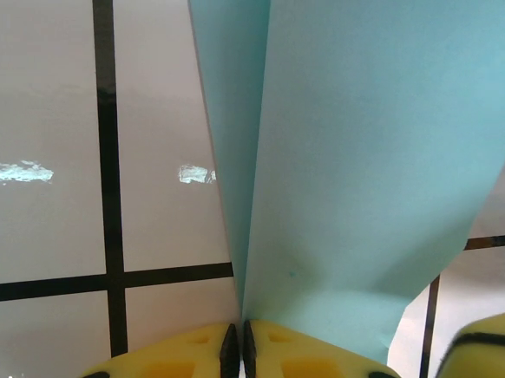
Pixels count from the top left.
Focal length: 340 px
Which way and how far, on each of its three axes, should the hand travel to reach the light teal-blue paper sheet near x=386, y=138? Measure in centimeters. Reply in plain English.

I can touch the light teal-blue paper sheet near x=386, y=138 with my fingertips by moving 4.0 cm right, 4.9 cm up and 2.3 cm forward.

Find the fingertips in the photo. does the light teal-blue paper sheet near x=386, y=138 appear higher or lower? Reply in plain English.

The light teal-blue paper sheet near x=386, y=138 is higher in the photo.

